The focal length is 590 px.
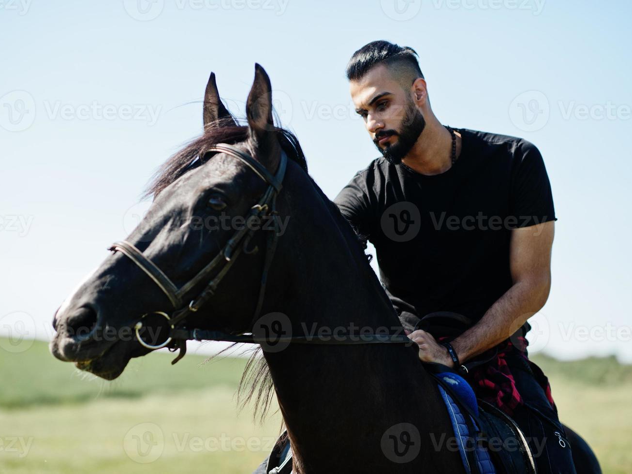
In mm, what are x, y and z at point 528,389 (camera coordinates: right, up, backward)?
(1405, -1008, -3955)

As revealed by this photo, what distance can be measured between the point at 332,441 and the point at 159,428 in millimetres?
23245

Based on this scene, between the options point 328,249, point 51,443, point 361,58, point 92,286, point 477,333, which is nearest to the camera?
point 92,286

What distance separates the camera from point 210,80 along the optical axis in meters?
3.70

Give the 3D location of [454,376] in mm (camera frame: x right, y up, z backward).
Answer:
(830, -837, -3586)

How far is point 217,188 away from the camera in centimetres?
286

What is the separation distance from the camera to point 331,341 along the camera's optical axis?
3.06 meters

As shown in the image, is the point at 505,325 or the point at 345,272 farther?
the point at 505,325

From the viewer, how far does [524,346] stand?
14.5ft

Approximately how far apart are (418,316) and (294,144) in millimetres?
1691

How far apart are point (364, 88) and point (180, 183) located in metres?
2.04

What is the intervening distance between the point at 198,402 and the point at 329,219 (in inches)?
1500

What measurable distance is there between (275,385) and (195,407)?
35.9 metres

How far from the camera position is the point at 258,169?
2998mm

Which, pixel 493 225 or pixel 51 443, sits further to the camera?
pixel 51 443

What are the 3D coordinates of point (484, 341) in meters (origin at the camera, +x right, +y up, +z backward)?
(1.09, -0.67, -3.85)

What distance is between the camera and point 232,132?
3227mm

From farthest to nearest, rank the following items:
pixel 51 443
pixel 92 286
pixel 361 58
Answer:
pixel 51 443 → pixel 361 58 → pixel 92 286

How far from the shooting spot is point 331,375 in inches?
119

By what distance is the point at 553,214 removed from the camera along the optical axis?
4.20 metres

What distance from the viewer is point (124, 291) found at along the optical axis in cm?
265

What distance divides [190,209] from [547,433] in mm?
2570

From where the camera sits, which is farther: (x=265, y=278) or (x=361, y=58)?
(x=361, y=58)
